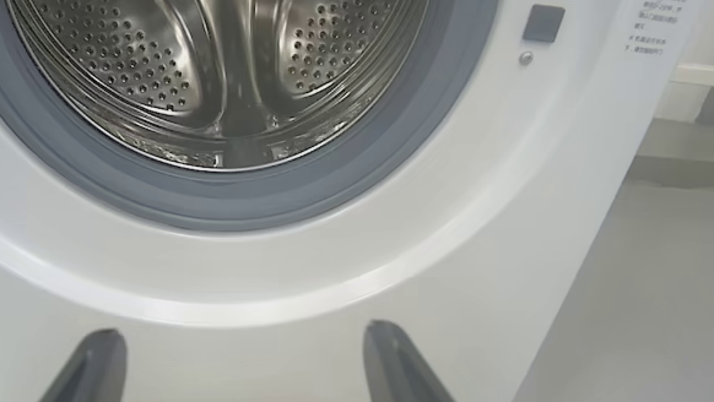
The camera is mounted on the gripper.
[request] Would you say the point at (596,66) lies more than 25 centimetres from where the camera is? True or false?
[reply] True.
[request] Would you say the point at (685,347) lies more than 60 centimetres from where the camera is? True or false?
[reply] True.
[request] Would you say the point at (522,368) lies more than 30 centimetres from where the camera is? True or false?
[reply] True.
[request] Would you say the point at (641,70) lies more than 20 centimetres from where the camera is? True or false?
[reply] True.
[request] Would you say the point at (37,254) lies more than 20 centimetres from where the camera is? True or false?
[reply] True.
[request] Would you say the point at (563,107) lies more than 20 centimetres from where the camera is? True or false?
[reply] True.
[request] Find the distance between the point at (172,219) and the camera.
[reply] ~41.5 centimetres.
